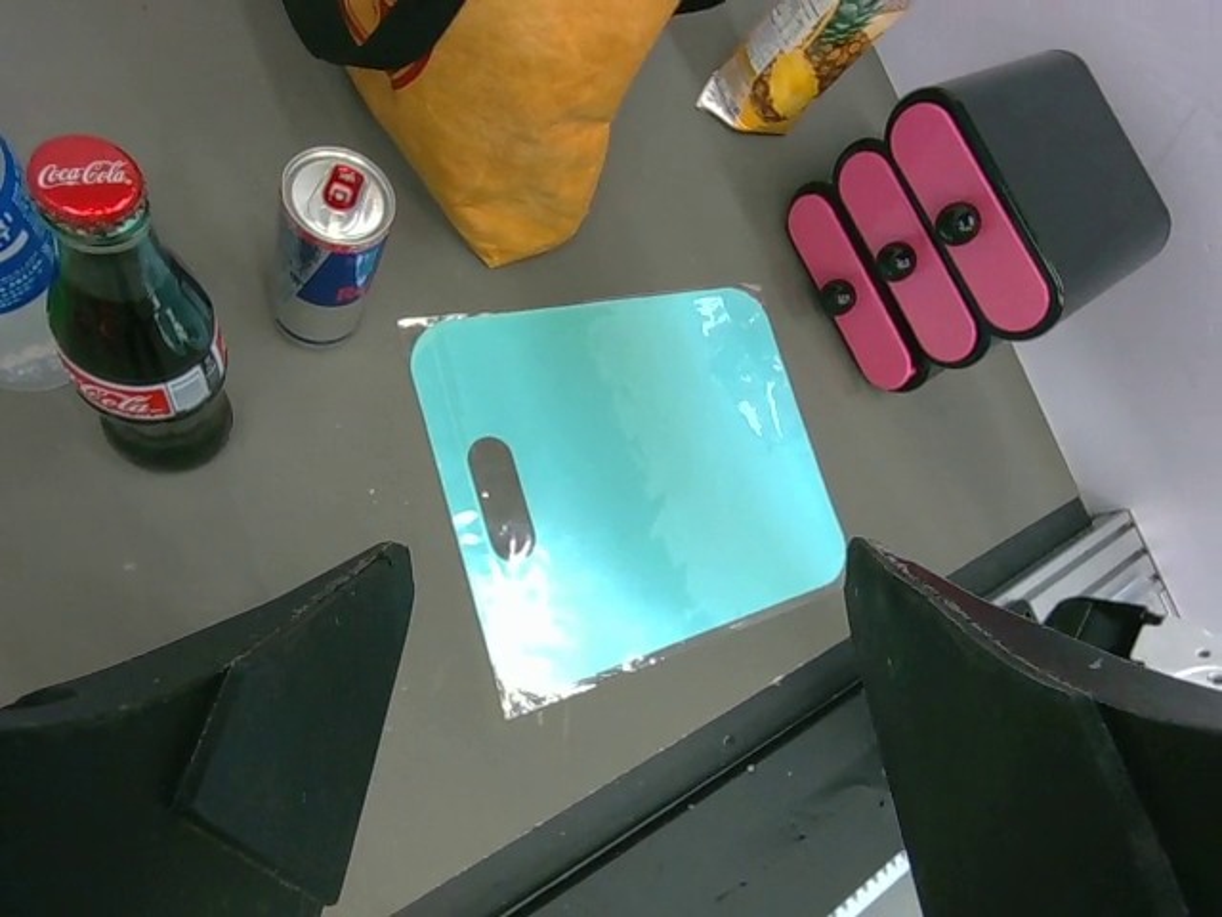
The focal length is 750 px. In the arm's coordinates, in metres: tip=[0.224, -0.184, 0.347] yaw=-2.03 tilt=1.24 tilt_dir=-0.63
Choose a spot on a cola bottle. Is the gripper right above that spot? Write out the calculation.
Cola bottle: pixel (134, 319)
Where the gripper would land: (381, 657)
Error right in the picture ≈ -0.120 m
Error up in the picture ≈ 0.099 m
Picture right, in the arm's axes = (cos(yaw), sin(yaw)) = (cos(-2.03), sin(-2.03)) = (-0.443, -0.896)
Picture up, in the arm's axes = (-sin(yaw), cos(yaw)) = (0.896, -0.443)
Move = error right * picture right + error up * picture up = -0.120 * (-0.443, -0.896) + 0.099 * (0.896, -0.443) = (0.142, 0.064) m
Goal = tip + move = (0.224, -0.184) + (0.142, 0.064) = (0.366, -0.120) m
Distance to move = sqrt(0.142^2 + 0.064^2) = 0.156 m
Lined up (within 0.02 m)? 0.156 >= 0.02, so no
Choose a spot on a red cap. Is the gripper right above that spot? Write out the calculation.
Red cap: pixel (86, 182)
Where the gripper would land: (381, 657)
Error right in the picture ≈ -0.126 m
Error up in the picture ≈ 0.107 m
Picture right, in the arm's axes = (cos(yaw), sin(yaw)) = (cos(-2.03), sin(-2.03)) = (-0.443, -0.896)
Picture up, in the arm's axes = (-sin(yaw), cos(yaw)) = (0.896, -0.443)
Move = error right * picture right + error up * picture up = -0.126 * (-0.443, -0.896) + 0.107 * (0.896, -0.443) = (0.152, 0.065) m
Goal = tip + move = (0.224, -0.184) + (0.152, 0.065) = (0.376, -0.119) m
Distance to move = sqrt(0.152^2 + 0.065^2) = 0.165 m
Lined up (within 0.02 m)? 0.165 >= 0.02, so no
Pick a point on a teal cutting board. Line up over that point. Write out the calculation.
Teal cutting board: pixel (642, 425)
Where the gripper would land: (381, 657)
Error right in the picture ≈ 0.168 m
Error up in the picture ≈ 0.170 m
Picture right, in the arm's axes = (cos(yaw), sin(yaw)) = (cos(-2.03), sin(-2.03)) = (-0.443, -0.896)
Picture up, in the arm's axes = (-sin(yaw), cos(yaw)) = (0.896, -0.443)
Move = error right * picture right + error up * picture up = 0.168 * (-0.443, -0.896) + 0.170 * (0.896, -0.443) = (0.078, -0.226) m
Goal = tip + move = (0.224, -0.184) + (0.078, -0.226) = (0.302, -0.410) m
Distance to move = sqrt(0.078^2 + (-0.226)^2) = 0.239 m
Lined up before the move (within 0.02 m)? 0.239 >= 0.02, so no
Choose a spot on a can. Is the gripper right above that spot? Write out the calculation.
Can: pixel (337, 214)
Where the gripper would land: (381, 657)
Error right in the picture ≈ -0.060 m
Error up in the picture ≈ 0.191 m
Picture right, in the arm's axes = (cos(yaw), sin(yaw)) = (cos(-2.03), sin(-2.03)) = (-0.443, -0.896)
Picture up, in the arm's axes = (-sin(yaw), cos(yaw)) = (0.896, -0.443)
Move = error right * picture right + error up * picture up = -0.060 * (-0.443, -0.896) + 0.191 * (0.896, -0.443) = (0.198, -0.031) m
Goal = tip + move = (0.224, -0.184) + (0.198, -0.031) = (0.422, -0.215) m
Distance to move = sqrt(0.198^2 + (-0.031)^2) = 0.200 m
Lined up (within 0.02 m)? 0.200 >= 0.02, so no
